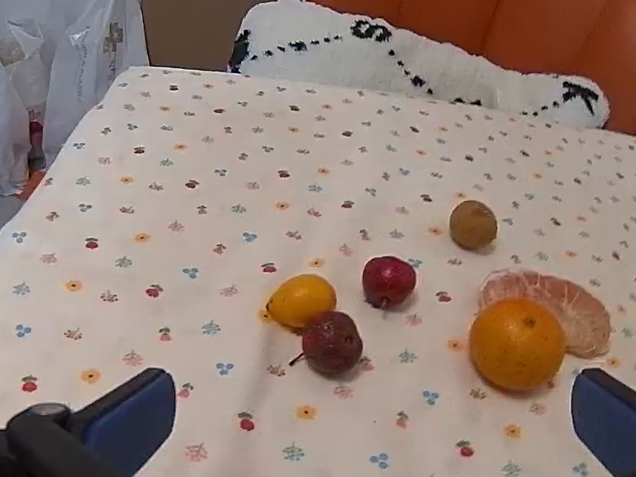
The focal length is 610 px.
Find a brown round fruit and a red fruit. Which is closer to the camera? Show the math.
Brown round fruit: at (472, 224), depth ≈ 32.9 cm
Red fruit: at (386, 275), depth ≈ 27.7 cm
Compare the depths: 27.7 < 32.9
Closer to the camera: red fruit
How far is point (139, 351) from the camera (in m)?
0.23
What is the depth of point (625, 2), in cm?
71.0
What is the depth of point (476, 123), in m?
0.47
